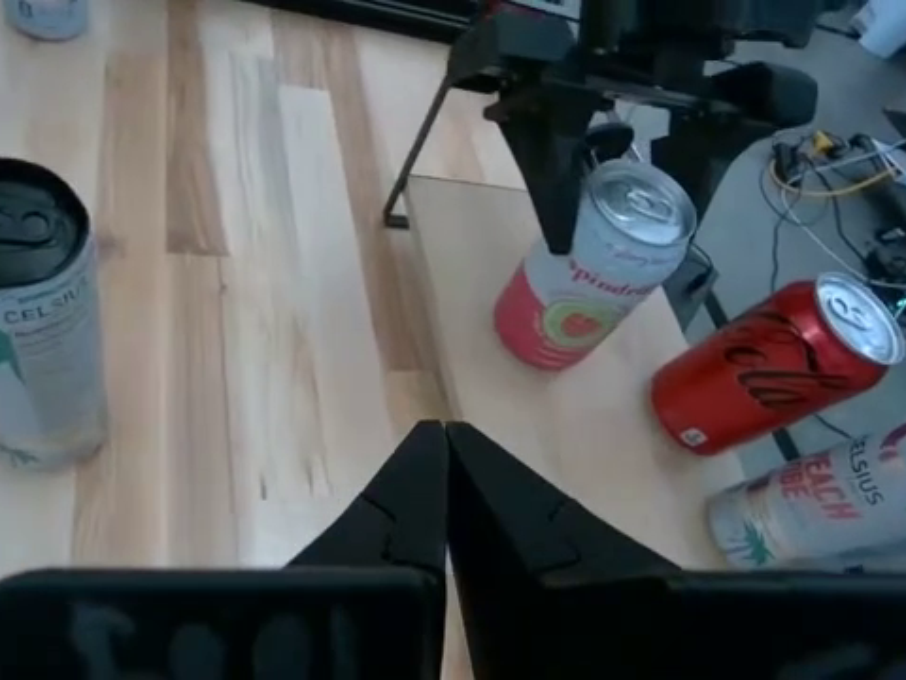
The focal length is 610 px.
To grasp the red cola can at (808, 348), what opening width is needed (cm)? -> 6.3
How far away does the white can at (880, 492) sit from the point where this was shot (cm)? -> 27.8
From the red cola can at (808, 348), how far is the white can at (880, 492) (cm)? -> 7.2
